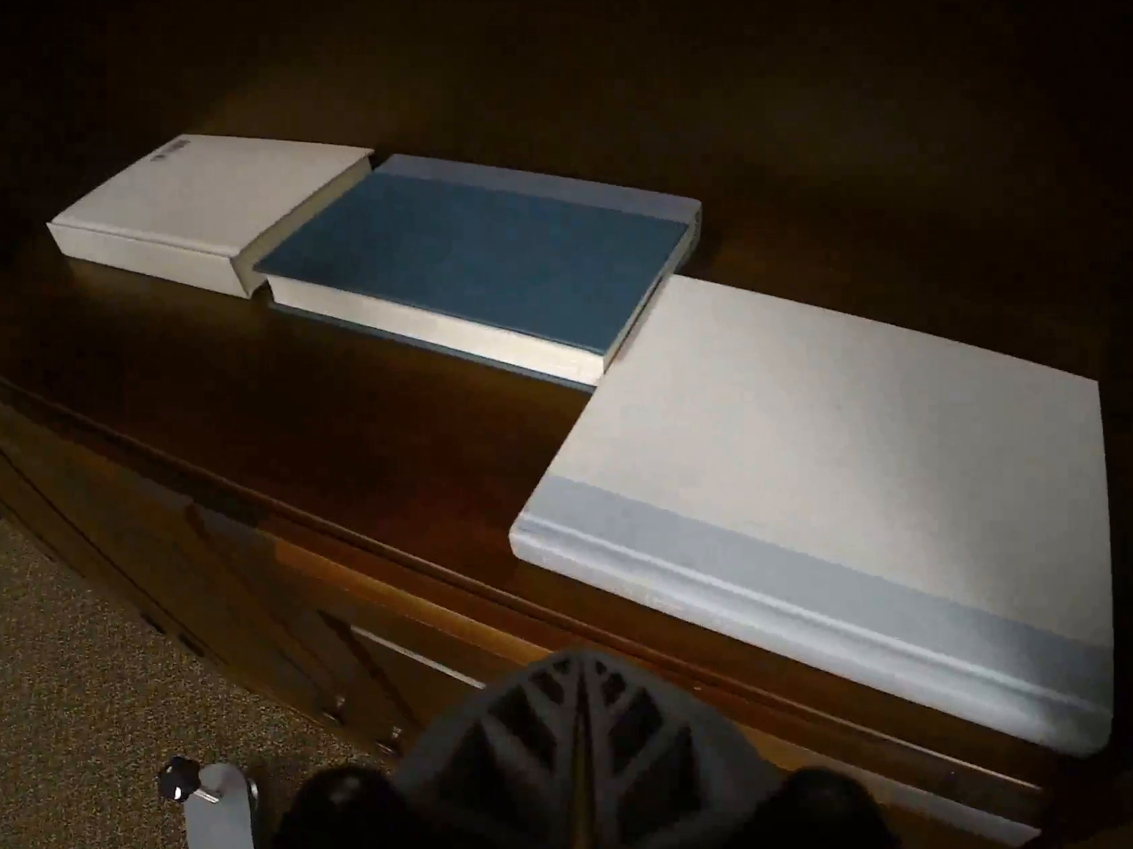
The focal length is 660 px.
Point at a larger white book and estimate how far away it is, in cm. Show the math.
Pixel: (865, 499)
Edge pixels: (591, 397), (1111, 578)
Size in the image = sqrt((1111 - 591)^2 + (578 - 397)^2) = 551 px
Physical size ≈ 23.8 cm
Depth = focal length * physical size / size in the image = 660 * 23.8 / 551 = 28.5 cm
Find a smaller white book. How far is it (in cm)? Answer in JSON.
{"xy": [199, 207], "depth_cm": 44.7}
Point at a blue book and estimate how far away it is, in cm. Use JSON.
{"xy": [529, 271], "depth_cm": 36.9}
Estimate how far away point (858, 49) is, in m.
0.31
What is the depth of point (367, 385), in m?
0.36
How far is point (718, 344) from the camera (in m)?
0.34
